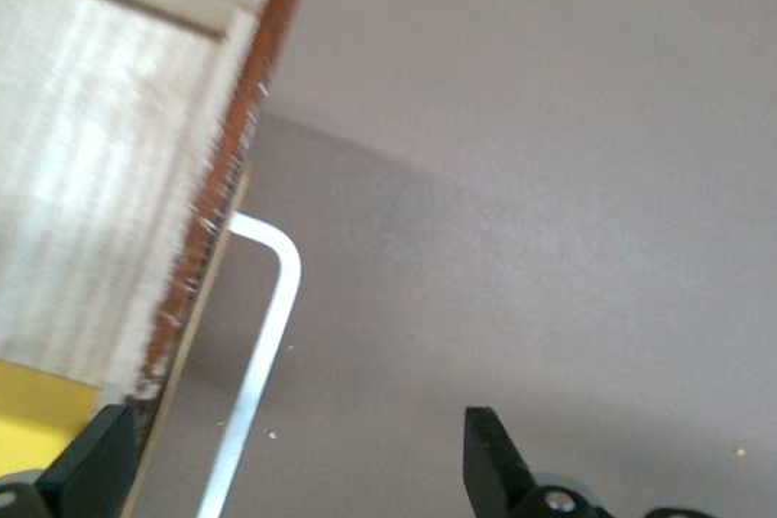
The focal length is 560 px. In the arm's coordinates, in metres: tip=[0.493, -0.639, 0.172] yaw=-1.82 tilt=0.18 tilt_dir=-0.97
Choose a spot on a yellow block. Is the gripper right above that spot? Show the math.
Yellow block: pixel (0, 420)
Spot straight below the gripper: (284, 338)
Gap right in the image ≈ -0.096 m
Gap up in the image ≈ 0.000 m
Image right, in the arm's axes = (cos(yaw), sin(yaw)) = (cos(-1.82), sin(-1.82)) = (-0.247, -0.969)
Image up, in the arm's axes = (-sin(yaw), cos(yaw)) = (0.969, -0.247)
Move = gap right · image right + gap up · image up = -0.096 · (-0.247, -0.969) + 0.000 · (0.969, -0.247) = (0.024, 0.093) m
New position = tip + move = (0.493, -0.639) + (0.024, 0.093) = (0.517, -0.546) m
Distance to move = √(0.024² + 0.093²) = 0.096 m
Lined up (within 0.02 m)? 0.096 ≥ 0.02, so no
